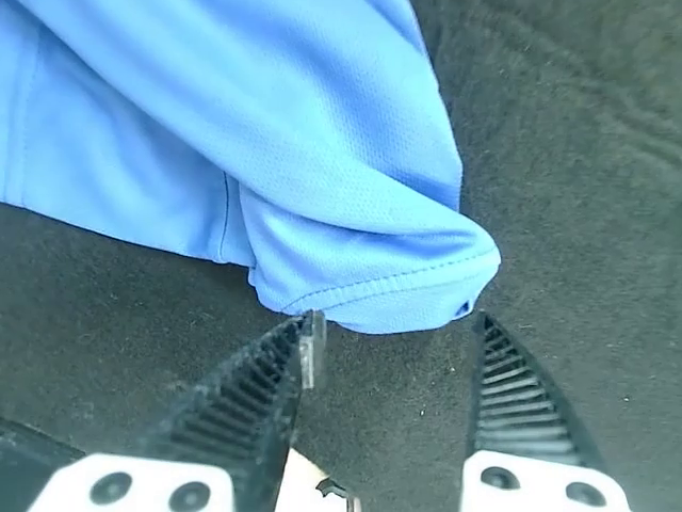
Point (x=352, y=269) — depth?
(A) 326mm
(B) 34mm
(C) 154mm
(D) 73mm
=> (C)
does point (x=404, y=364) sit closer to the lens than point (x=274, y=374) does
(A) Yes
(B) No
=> (B)
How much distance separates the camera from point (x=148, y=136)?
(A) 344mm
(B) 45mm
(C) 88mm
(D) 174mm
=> (D)
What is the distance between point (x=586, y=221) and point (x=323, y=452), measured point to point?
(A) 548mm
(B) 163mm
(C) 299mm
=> (B)
